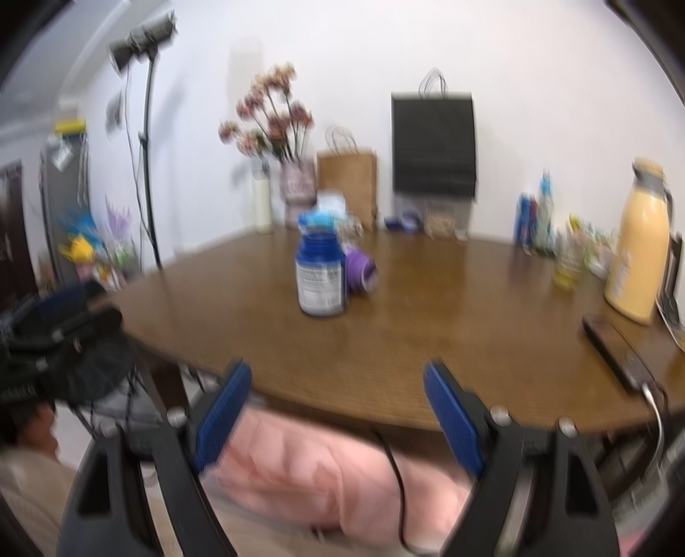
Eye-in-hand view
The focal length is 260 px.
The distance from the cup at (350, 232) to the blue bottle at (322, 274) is 276 mm.
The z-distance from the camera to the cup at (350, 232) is 552 mm.
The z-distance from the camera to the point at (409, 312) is 331 mm.
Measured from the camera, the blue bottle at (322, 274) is 301 mm away.
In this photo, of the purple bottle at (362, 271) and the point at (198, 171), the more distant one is the point at (198, 171).
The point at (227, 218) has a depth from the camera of 1121 mm.
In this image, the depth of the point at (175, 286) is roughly 424 mm.
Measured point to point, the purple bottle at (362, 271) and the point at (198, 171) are 1158 mm apart.
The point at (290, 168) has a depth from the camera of 811 mm.
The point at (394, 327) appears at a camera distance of 301 mm.
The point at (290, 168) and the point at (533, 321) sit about 814 mm from each other.
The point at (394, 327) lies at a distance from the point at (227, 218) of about 1077 mm.
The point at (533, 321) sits 295 mm from the camera.
